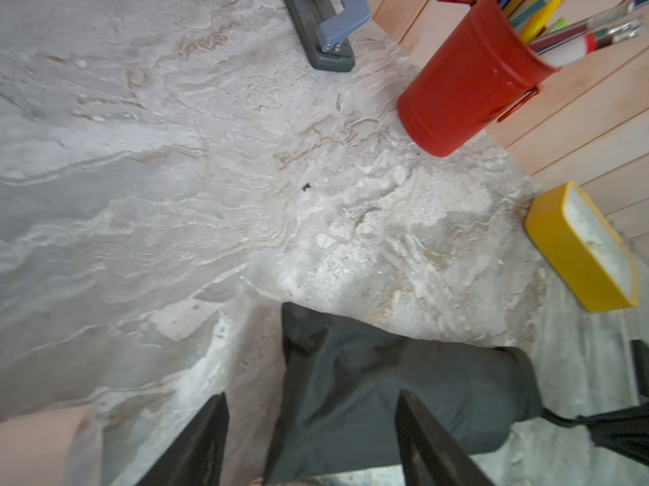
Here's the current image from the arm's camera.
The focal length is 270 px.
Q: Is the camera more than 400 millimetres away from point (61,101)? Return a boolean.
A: false
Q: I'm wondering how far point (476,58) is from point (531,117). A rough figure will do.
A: approx. 288 millimetres
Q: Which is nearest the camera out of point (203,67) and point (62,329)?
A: point (62,329)
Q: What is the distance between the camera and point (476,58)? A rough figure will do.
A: approx. 254 millimetres
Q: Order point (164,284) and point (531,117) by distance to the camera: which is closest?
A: point (164,284)
